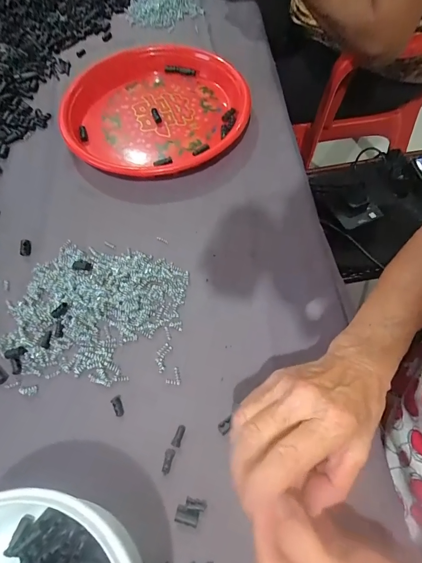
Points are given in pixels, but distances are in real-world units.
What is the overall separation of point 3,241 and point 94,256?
0.115 m

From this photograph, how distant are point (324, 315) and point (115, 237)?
0.246 meters

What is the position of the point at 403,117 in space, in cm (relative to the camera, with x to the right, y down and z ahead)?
(42.2, -35.8, 73.5)

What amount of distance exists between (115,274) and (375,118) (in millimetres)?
663

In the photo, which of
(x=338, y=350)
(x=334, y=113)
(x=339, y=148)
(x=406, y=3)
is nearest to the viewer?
(x=338, y=350)

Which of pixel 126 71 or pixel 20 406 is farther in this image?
pixel 126 71

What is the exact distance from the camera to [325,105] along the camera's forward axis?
623 millimetres

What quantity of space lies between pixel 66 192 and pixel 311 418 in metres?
0.373

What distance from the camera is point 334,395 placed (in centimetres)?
22.1

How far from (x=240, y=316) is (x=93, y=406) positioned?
0.163 metres

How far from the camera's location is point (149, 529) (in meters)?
0.266

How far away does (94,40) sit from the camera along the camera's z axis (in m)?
0.556

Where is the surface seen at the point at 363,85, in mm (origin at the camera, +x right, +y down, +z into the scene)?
(279, -358, 614)

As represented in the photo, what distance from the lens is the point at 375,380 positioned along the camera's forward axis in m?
0.242

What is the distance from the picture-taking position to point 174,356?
1.065ft

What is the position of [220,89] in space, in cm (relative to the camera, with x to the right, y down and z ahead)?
(1.4, -28.0, 48.9)

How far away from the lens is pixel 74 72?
1.720ft

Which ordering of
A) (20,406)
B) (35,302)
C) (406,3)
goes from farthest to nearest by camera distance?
1. (406,3)
2. (35,302)
3. (20,406)

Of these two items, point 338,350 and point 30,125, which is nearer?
point 338,350

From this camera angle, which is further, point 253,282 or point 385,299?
point 253,282

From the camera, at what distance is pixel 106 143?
1.494 feet

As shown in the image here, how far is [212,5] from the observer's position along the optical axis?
0.615 m

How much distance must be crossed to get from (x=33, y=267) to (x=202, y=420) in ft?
0.806
